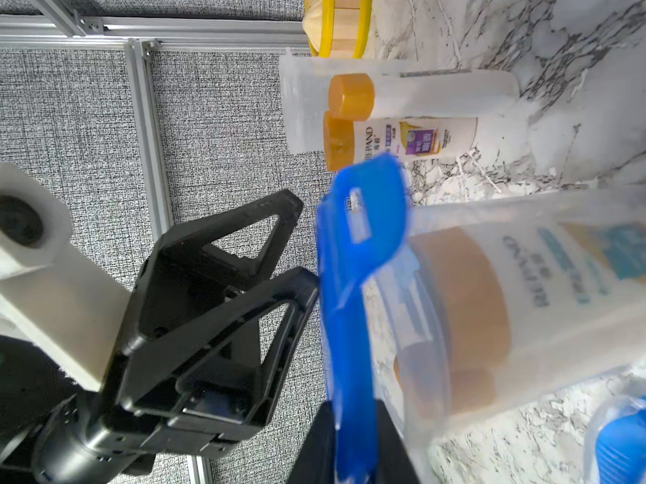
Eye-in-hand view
Q: Work out how far the spot at x=25, y=76 is from the spot at x=212, y=221. Measure in meters.
A: ~0.711 m
Q: What's the camera depth reading for the spot at x=123, y=427 in meters?
A: ~0.139 m
Q: What distance is the spot at x=110, y=210 from the camera at in meters?
A: ~0.654 m
